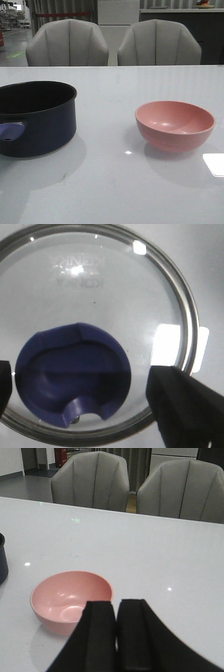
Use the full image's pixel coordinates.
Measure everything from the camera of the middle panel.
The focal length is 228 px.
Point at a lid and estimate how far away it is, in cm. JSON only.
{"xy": [74, 331], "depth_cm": 11.3}
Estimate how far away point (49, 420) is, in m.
0.122
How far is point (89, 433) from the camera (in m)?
0.189
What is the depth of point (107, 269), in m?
0.163
